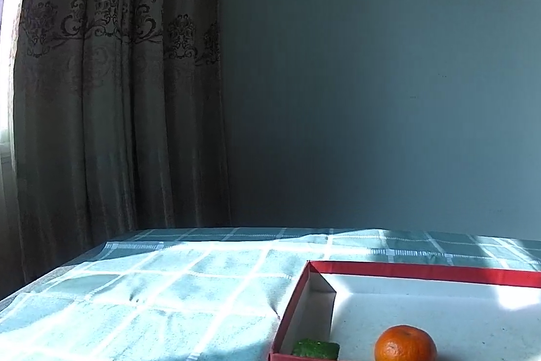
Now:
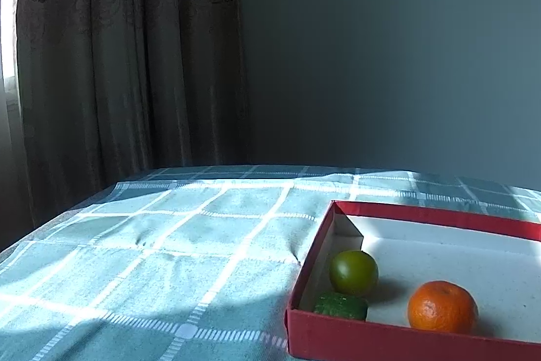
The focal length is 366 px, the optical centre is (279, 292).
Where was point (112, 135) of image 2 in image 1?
[99, 194]
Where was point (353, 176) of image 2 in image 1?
[327, 237]
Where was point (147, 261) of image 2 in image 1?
[142, 316]
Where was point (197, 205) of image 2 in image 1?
[184, 266]
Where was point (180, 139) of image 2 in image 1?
[163, 201]
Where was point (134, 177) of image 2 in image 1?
[122, 237]
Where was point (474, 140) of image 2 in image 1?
[443, 193]
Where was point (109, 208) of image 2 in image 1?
[101, 266]
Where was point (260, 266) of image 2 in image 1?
[244, 320]
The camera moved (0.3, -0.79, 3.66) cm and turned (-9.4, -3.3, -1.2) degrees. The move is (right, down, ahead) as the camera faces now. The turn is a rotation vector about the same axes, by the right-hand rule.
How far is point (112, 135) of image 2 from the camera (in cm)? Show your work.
Match in image 1: (99, 194)
Lens distortion: too large to triangulate
Depth ≈ 75.6 cm
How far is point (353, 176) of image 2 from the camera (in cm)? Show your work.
Match in image 1: (327, 237)
Lens distortion: too large to triangulate
Depth ≈ 55.2 cm
